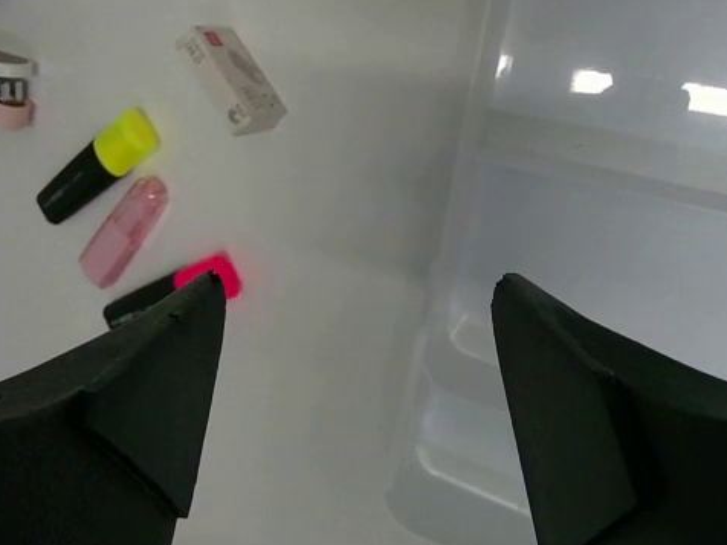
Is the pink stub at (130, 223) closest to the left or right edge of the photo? Left.
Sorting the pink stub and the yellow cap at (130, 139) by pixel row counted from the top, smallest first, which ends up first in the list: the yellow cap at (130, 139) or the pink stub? The yellow cap.
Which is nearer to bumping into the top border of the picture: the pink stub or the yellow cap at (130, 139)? The yellow cap.
